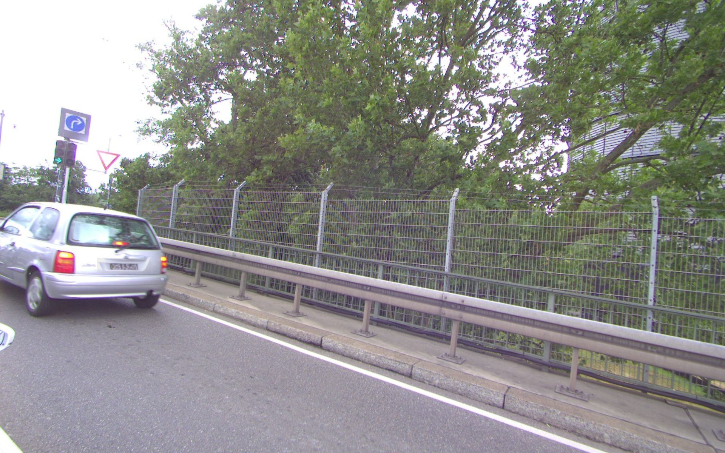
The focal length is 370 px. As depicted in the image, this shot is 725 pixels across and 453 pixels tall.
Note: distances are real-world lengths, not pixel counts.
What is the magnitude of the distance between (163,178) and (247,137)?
5992 millimetres

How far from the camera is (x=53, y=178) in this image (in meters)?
42.1

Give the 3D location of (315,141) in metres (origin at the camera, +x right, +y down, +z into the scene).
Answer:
(-0.98, -1.83, 7.44)

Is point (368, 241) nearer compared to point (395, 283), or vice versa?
point (395, 283)

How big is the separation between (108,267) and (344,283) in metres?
3.04

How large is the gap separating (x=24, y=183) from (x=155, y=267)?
49.7 meters

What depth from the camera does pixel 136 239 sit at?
606cm

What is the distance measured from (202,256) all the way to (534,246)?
19.6ft

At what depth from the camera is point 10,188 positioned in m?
40.2

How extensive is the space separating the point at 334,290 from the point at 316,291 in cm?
148

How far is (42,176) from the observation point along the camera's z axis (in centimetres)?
4514

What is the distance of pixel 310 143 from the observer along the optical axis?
884cm

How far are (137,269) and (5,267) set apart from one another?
206 cm

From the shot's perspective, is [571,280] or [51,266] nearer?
[51,266]

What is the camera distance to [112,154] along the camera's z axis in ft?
48.3

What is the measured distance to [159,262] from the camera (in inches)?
201

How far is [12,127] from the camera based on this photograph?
2280cm

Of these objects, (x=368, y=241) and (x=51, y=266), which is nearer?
(x=51, y=266)

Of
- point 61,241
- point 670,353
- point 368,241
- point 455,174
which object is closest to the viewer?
point 670,353

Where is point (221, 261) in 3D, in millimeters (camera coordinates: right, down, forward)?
(-2657, 447, 6958)

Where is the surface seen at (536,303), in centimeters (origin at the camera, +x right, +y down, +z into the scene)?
(260, 97, 564)

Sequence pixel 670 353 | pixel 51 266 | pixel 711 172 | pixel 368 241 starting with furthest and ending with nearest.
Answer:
1. pixel 368 241
2. pixel 711 172
3. pixel 51 266
4. pixel 670 353

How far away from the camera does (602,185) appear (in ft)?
22.2
